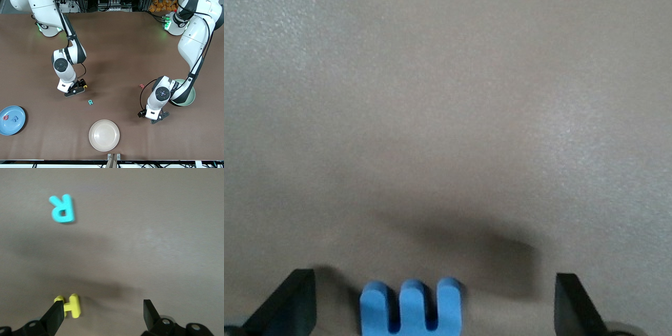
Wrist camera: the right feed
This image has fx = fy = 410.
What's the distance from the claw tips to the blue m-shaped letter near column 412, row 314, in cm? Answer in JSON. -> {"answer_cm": 2}
